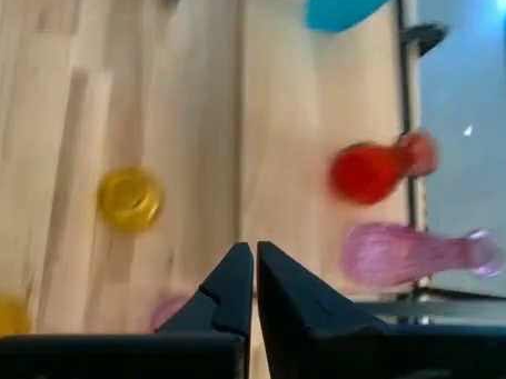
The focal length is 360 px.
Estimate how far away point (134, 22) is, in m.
0.43
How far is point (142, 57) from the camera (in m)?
0.42
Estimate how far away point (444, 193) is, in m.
1.50
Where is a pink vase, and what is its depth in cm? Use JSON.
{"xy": [394, 255], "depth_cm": 32.3}
